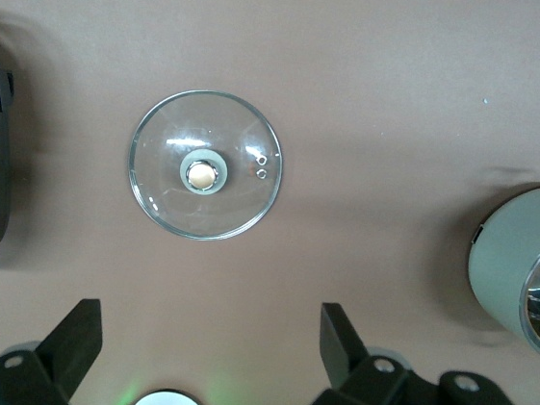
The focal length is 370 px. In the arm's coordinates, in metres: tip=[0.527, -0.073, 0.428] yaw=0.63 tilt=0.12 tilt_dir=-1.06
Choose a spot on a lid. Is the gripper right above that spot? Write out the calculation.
Lid: pixel (205, 156)
Spot straight below the gripper: (232, 164)
Offset right in the image ≈ -0.037 m
Offset up in the image ≈ 0.018 m
Image right, in the arm's axes = (cos(yaw), sin(yaw)) = (cos(0.63), sin(0.63)) = (0.808, 0.589)
Image up, in the arm's axes = (-sin(yaw), cos(yaw)) = (-0.589, 0.808)
Move = offset right * image right + offset up * image up = -0.037 * (0.808, 0.589) + 0.018 * (-0.589, 0.808) = (-0.040, -0.007) m
Target = tip + move = (0.527, -0.073) + (-0.040, -0.007) = (0.487, -0.080) m
Length of the move = sqrt((-0.040)^2 + (-0.007)^2) = 0.041 m
Lined up (within 0.02 m)? 0.041 >= 0.02, so no
